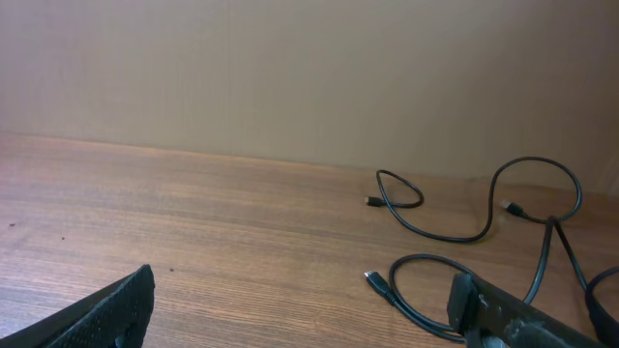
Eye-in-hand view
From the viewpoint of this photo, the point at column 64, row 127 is 675 mm away.
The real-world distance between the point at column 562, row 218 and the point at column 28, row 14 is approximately 995 mm.
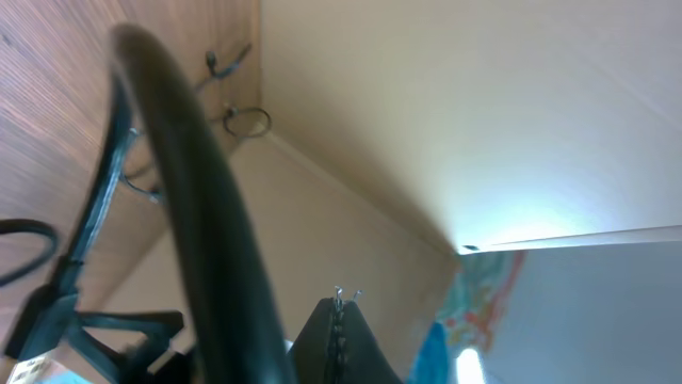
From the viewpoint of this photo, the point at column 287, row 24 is 614 mm away.
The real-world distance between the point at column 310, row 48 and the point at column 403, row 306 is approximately 742 mm.
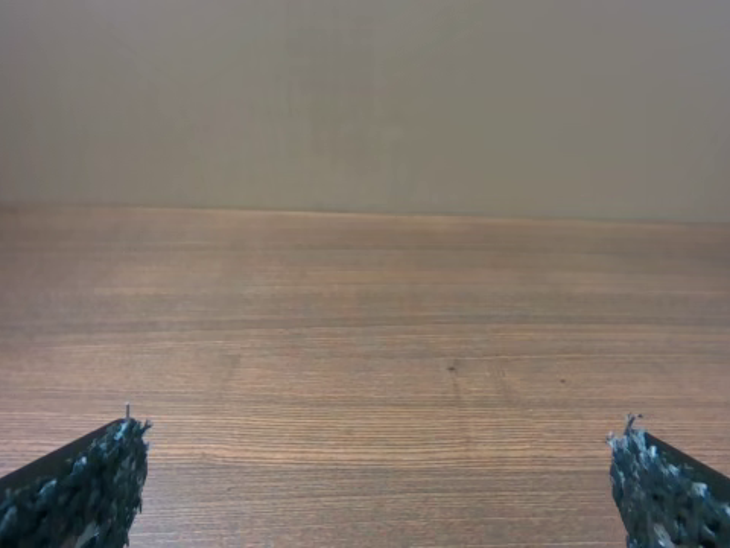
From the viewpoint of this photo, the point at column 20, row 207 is 607 mm away.
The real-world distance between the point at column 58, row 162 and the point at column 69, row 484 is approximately 640 mm.
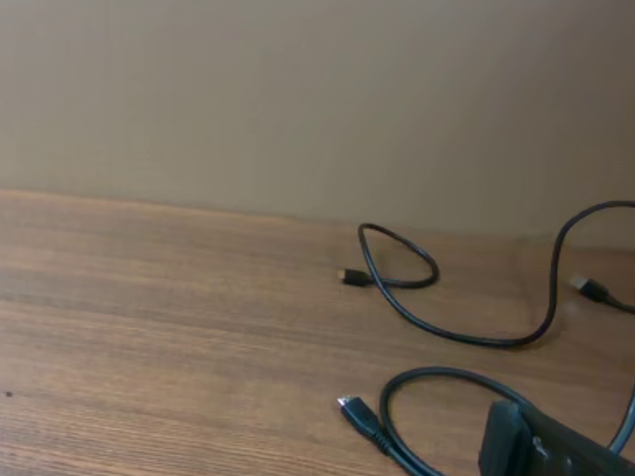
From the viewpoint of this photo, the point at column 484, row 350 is 450 mm away.
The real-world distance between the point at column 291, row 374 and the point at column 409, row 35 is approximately 362 mm.
